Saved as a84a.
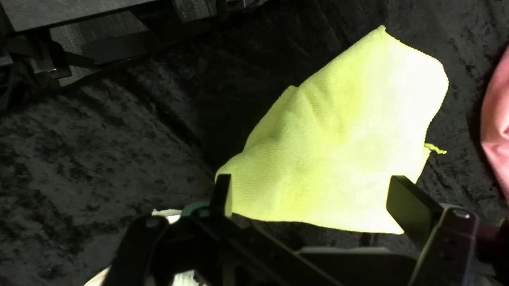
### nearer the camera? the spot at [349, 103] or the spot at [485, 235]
the spot at [485, 235]

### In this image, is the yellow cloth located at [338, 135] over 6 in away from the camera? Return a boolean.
true

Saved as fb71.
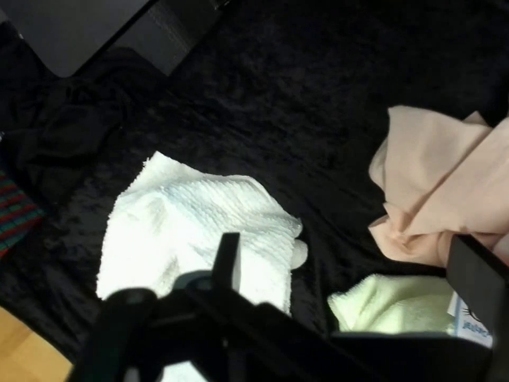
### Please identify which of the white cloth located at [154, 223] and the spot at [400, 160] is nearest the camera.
the spot at [400, 160]

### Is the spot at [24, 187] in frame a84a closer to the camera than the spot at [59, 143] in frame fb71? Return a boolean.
true

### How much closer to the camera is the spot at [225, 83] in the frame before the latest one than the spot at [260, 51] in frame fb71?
2.3 in

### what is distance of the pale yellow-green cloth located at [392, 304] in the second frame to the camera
12.2 in

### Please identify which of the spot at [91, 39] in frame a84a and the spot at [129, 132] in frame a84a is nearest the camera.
the spot at [129, 132] in frame a84a

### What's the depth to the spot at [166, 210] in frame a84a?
10.1 in

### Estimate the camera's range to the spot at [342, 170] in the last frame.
12.3 in

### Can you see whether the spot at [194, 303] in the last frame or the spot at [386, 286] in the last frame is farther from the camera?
the spot at [386, 286] in the last frame

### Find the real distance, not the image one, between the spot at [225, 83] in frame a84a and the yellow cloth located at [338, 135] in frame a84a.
4.0 in

